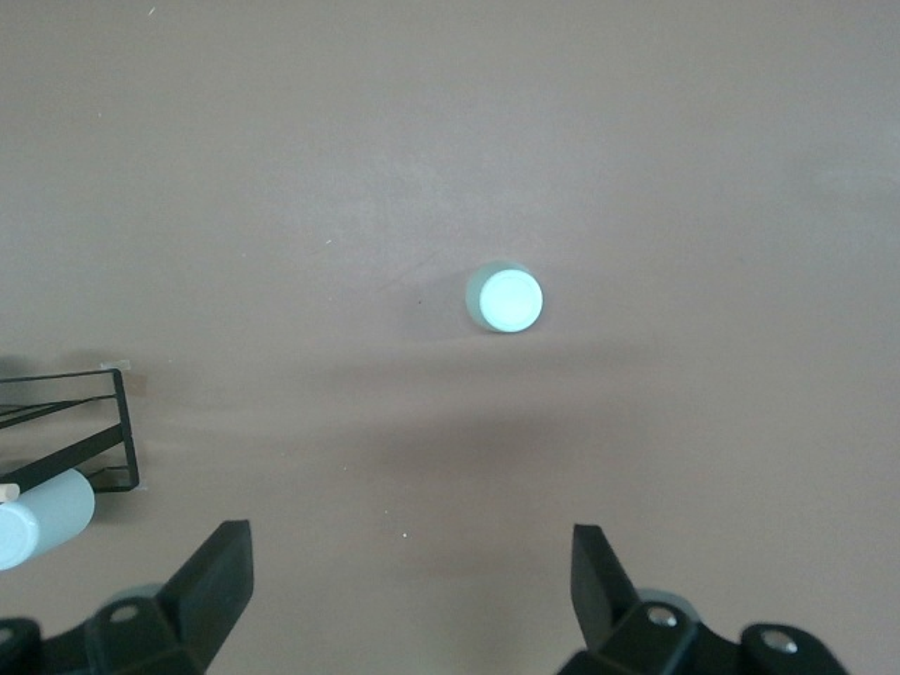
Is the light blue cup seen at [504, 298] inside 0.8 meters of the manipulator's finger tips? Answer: Yes.
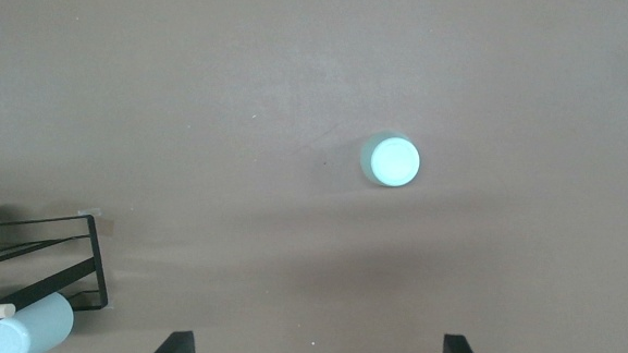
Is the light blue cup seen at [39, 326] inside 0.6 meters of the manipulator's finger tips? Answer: Yes.
